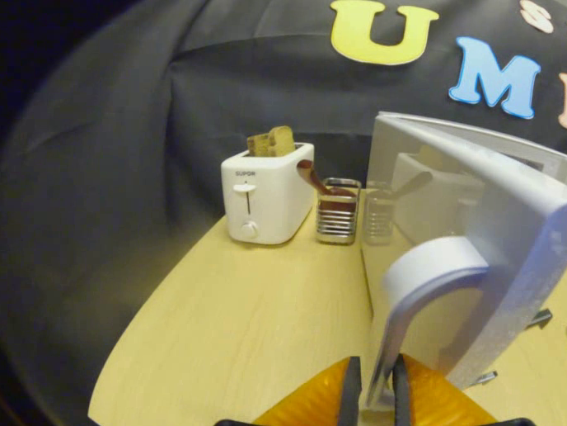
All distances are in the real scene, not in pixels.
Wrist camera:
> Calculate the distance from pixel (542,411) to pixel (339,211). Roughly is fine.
475 mm
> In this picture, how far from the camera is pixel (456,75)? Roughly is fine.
659 mm
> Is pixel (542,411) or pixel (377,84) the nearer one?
Pixel (542,411)
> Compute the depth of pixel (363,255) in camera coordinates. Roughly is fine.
423 mm
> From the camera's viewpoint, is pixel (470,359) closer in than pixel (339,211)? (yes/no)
Yes
